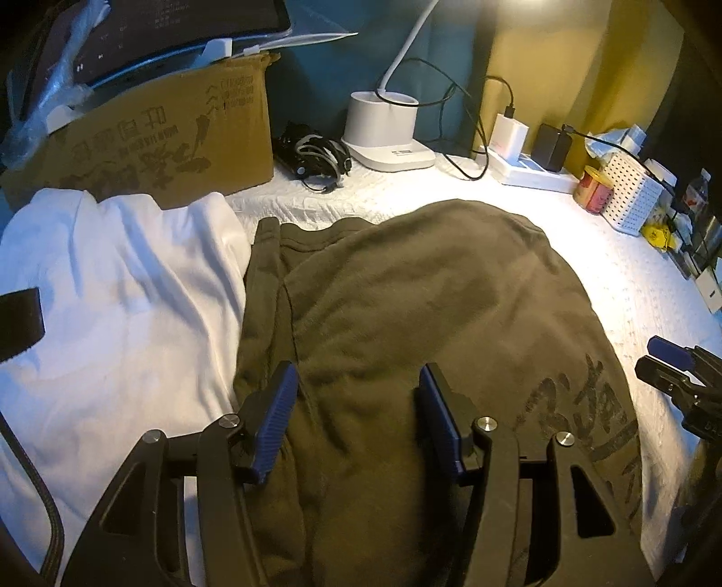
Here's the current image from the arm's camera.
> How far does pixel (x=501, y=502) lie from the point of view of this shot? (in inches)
2
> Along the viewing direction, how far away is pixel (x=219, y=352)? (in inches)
5
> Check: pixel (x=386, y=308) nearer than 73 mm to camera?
No
